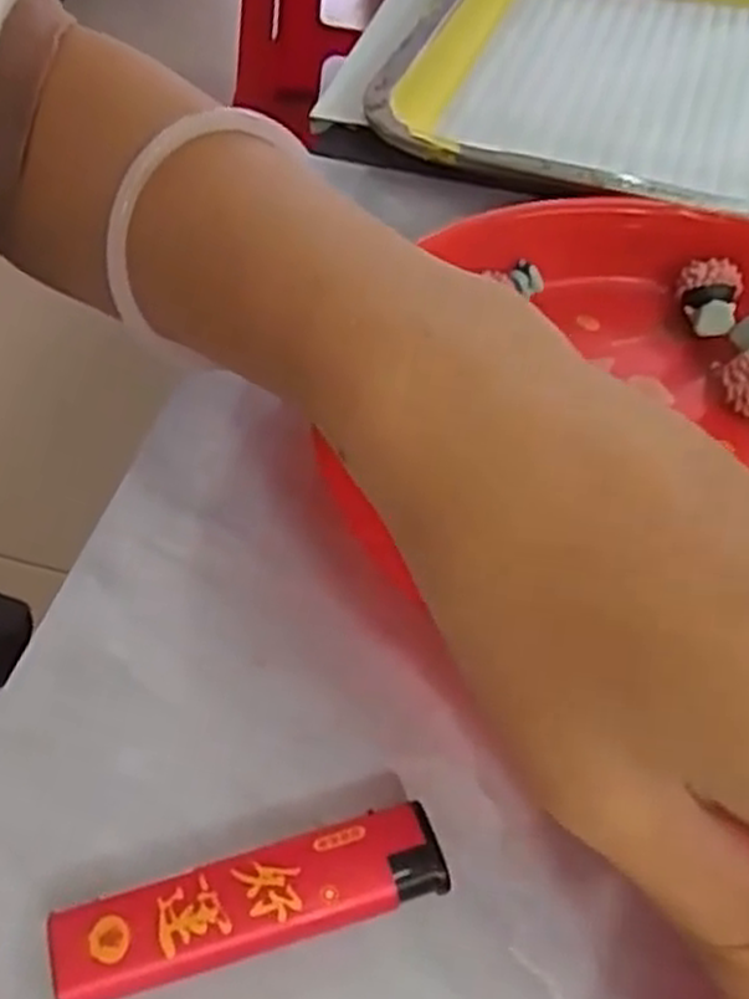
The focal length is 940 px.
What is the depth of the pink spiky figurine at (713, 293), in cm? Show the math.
Edges: (708, 258), (708, 338)
Real size ≈ 2.6 cm
Size in pixels = 338 - 258 = 80 px
Depth = focal length * real size / size in pixels = 940 * 2.6 / 80 = 30.6 cm
